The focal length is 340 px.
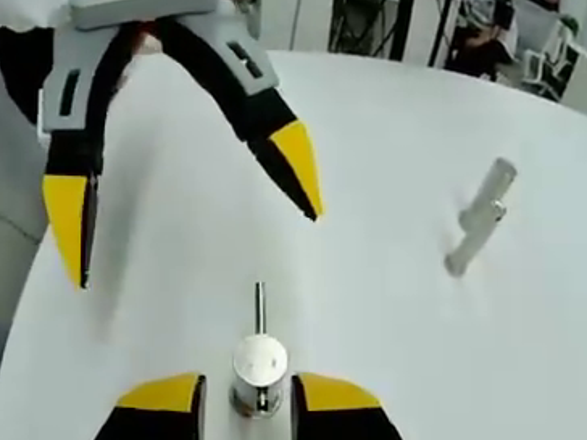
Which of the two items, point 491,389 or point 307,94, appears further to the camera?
point 307,94

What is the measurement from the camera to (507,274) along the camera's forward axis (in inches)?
9.08

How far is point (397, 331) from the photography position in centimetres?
19.2

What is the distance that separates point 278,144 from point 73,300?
0.508 feet

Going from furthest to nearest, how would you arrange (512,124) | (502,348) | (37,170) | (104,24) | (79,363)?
(512,124), (37,170), (502,348), (79,363), (104,24)

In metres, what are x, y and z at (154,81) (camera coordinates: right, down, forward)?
(-0.166, -0.174, 0.373)

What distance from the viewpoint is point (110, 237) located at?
8.34 inches

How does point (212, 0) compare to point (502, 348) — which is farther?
point (502, 348)

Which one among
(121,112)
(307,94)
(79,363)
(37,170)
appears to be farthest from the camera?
(307,94)

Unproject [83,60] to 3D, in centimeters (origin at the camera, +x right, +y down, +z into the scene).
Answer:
(-9.7, -7.9, 12.8)

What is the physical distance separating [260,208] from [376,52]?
1954 mm

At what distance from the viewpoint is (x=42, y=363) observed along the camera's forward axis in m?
0.144

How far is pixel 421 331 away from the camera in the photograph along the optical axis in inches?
7.64

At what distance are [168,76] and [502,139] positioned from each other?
1.423 feet

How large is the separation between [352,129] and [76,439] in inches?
13.23

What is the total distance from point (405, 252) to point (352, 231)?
4.1 cm

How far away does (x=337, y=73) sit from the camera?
1.401ft

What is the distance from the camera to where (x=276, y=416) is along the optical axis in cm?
15.1

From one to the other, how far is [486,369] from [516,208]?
179 millimetres

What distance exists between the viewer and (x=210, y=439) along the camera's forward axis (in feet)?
0.456

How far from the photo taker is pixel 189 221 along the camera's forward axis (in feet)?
0.754

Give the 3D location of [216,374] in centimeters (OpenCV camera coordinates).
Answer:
(-3.7, 8.1, 16.3)

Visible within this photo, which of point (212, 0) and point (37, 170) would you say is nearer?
point (212, 0)
